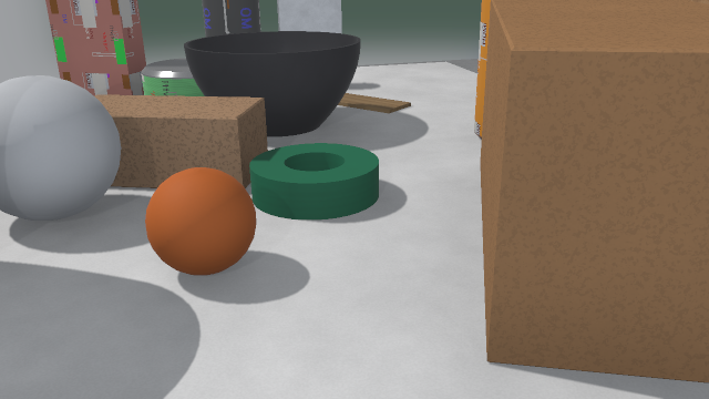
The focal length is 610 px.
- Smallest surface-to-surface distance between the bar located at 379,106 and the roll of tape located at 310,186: 0.154 meters
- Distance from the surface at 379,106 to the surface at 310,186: 0.230 meters
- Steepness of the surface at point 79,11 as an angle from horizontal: 90°
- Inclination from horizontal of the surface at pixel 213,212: 62°
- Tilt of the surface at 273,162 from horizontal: 0°
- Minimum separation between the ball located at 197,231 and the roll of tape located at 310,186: 0.037 meters
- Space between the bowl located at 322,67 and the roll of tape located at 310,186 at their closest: 0.063 meters
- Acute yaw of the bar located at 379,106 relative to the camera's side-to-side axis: 38°
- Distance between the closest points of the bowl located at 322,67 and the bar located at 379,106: 0.035 meters
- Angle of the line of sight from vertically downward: 68°
